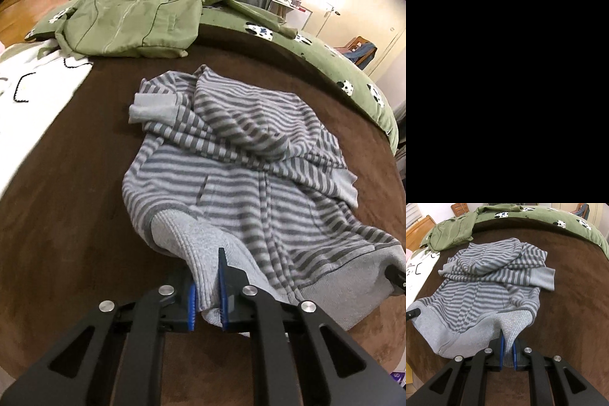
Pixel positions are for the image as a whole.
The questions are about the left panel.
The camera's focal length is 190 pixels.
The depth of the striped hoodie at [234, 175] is 11.8 inches.
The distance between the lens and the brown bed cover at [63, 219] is 9.0 inches.
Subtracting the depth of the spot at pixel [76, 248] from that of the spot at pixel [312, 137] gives 4.4 inches.
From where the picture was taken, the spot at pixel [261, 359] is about 1.7 inches away.
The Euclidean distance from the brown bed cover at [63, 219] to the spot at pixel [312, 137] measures 18.5 inches.
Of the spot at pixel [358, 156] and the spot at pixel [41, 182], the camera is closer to the spot at pixel [41, 182].
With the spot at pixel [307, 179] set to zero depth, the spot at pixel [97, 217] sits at -2.6 inches.
